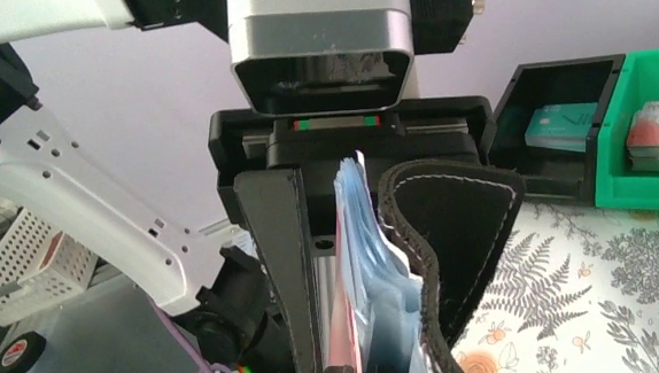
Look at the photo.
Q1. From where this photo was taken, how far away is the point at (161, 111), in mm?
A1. 692 mm

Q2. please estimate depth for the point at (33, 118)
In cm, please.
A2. 37.1 cm

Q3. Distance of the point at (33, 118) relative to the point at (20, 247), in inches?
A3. 27.6 in

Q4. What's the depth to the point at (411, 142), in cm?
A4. 16.6 cm

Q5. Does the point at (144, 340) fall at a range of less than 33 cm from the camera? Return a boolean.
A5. false

